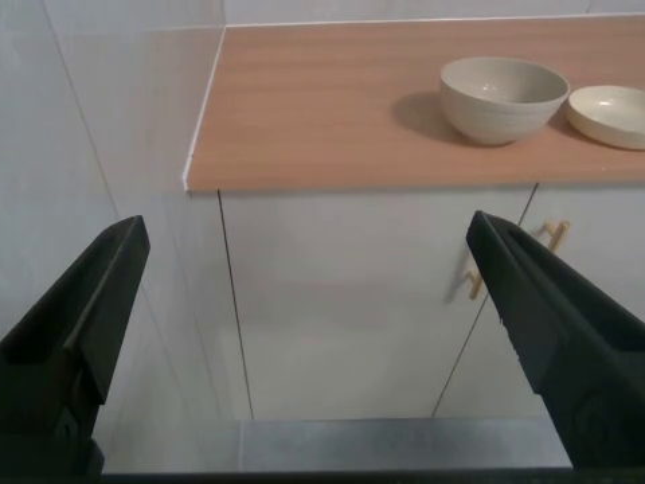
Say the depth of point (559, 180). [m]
About 0.531 meters.
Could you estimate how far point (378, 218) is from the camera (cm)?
About 56.2 centimeters.
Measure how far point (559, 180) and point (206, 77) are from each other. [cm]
About 49.1 centimeters.
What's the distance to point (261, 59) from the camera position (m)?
About 0.777 meters.
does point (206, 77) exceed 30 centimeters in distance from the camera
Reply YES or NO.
YES.
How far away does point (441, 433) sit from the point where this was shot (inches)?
About 42.6 inches.
